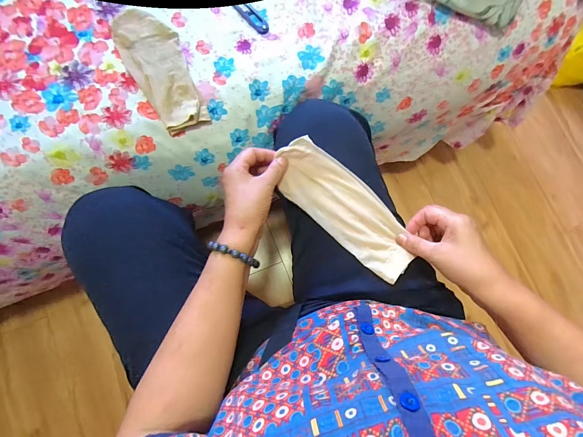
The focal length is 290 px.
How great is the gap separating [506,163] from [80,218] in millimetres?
1120

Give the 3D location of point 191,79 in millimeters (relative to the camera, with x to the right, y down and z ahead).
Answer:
(-141, -197, 427)

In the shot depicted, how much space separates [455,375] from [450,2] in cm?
49.7

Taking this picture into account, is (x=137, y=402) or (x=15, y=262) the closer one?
(x=137, y=402)

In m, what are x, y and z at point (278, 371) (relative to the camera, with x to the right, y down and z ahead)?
(-0.012, 0.150, 0.282)

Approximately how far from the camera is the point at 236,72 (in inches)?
17.11

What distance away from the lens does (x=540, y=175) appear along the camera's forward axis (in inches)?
36.47

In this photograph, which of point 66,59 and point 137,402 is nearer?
point 137,402

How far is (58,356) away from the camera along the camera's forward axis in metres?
0.789

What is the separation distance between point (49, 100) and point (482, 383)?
0.578 m

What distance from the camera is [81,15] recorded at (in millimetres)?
423

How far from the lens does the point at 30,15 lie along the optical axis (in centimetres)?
41.9

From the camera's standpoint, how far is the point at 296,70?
436 mm

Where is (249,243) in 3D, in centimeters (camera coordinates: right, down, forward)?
(-4.8, 2.9, 33.4)

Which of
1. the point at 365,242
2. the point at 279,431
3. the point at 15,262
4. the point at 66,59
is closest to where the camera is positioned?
the point at 279,431

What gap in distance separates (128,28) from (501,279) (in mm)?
559

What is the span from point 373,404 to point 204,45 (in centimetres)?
48.0

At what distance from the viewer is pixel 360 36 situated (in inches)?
17.31

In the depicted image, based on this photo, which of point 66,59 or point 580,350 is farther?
point 66,59

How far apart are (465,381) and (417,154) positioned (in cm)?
65.3

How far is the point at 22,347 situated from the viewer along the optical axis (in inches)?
29.82

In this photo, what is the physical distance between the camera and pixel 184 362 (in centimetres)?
28.2

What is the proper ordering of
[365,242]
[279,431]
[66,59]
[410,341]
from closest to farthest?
1. [279,431]
2. [410,341]
3. [365,242]
4. [66,59]
